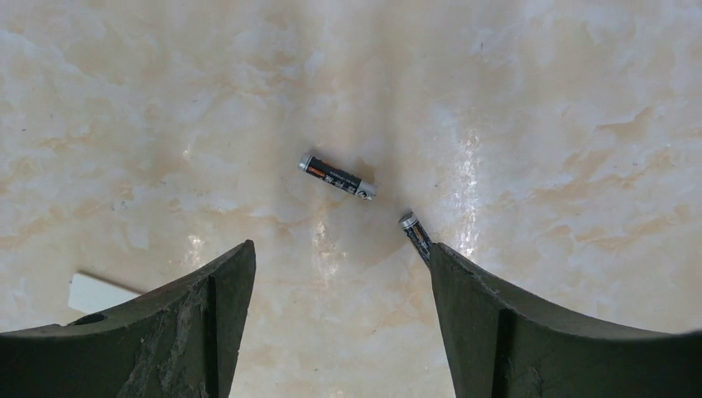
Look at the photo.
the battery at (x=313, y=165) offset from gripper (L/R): Left by 1.6 cm.
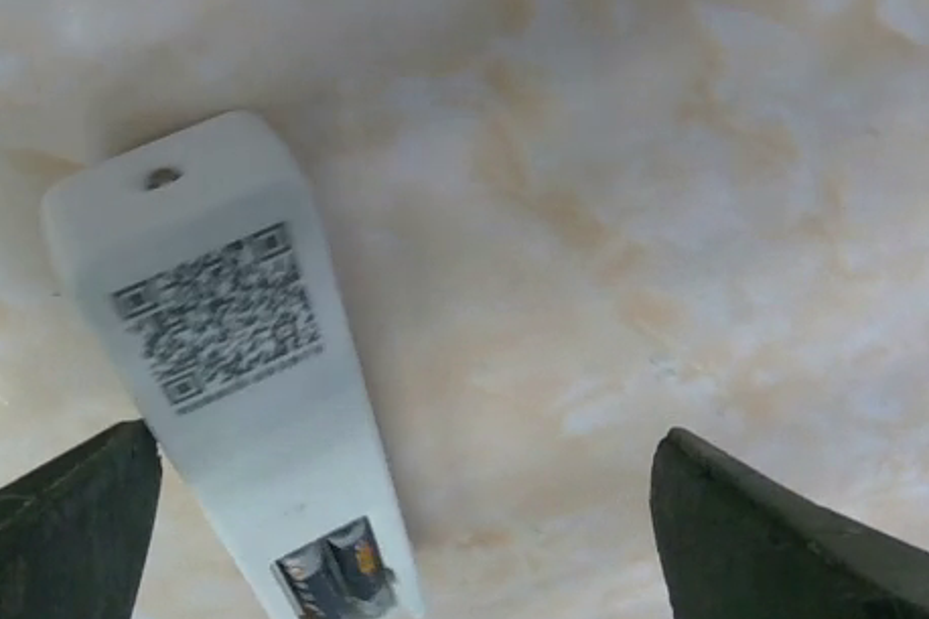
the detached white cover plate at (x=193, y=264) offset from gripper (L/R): Left by 2.7 cm.
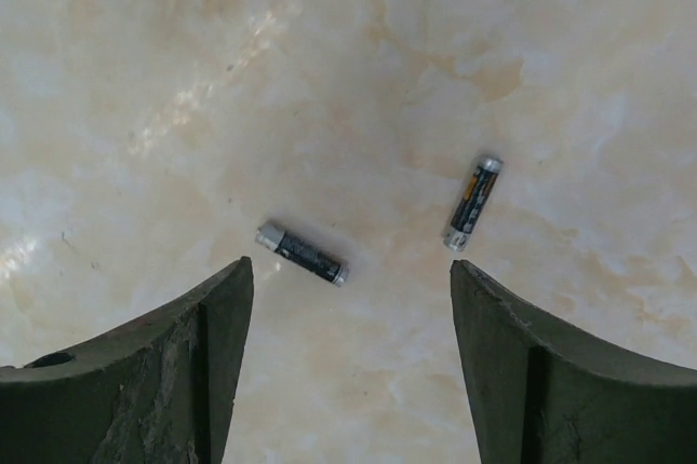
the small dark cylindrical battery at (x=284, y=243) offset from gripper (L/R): Left by 3.0 cm.
